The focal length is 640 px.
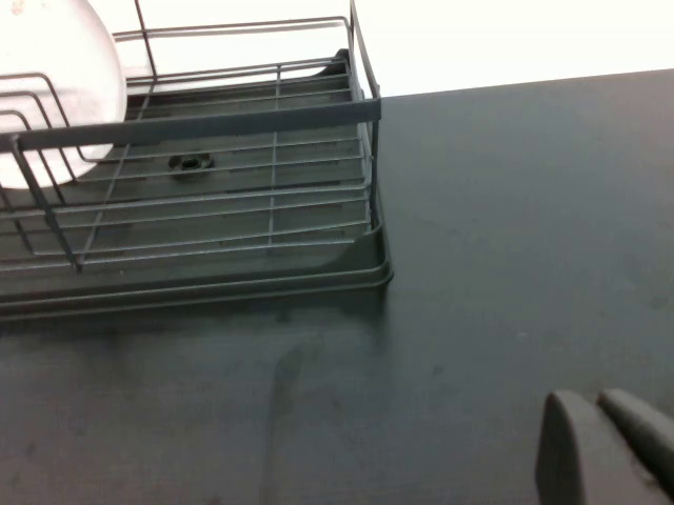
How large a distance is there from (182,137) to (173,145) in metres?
0.232

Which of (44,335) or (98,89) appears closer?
(44,335)

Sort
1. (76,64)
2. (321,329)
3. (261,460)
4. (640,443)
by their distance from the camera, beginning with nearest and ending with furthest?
(640,443) < (261,460) < (321,329) < (76,64)

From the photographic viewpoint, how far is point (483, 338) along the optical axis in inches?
15.02

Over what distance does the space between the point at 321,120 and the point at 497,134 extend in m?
0.253

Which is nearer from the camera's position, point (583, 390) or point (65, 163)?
point (583, 390)

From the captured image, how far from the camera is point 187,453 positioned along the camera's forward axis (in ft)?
1.099

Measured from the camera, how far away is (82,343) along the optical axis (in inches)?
15.68

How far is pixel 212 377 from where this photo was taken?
37.2 cm

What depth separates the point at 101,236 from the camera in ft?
1.532

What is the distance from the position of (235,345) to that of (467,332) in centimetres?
14.1

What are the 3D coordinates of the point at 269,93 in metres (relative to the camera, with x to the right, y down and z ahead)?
(-0.064, -0.170, 0.628)

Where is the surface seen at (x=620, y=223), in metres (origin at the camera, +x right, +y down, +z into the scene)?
(0.201, -0.030, 0.453)

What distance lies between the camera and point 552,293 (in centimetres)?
40.6

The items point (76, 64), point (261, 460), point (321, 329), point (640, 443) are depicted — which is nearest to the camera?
point (640, 443)

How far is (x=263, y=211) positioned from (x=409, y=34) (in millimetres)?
277

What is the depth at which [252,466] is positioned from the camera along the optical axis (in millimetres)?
327

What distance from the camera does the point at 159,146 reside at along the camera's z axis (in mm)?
561

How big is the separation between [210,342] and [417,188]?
0.207 metres

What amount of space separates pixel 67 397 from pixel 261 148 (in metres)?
0.264

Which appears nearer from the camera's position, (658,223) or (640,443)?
(640,443)

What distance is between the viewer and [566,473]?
3.98 inches

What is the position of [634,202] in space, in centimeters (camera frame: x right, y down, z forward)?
(21.9, -4.6, 46.9)
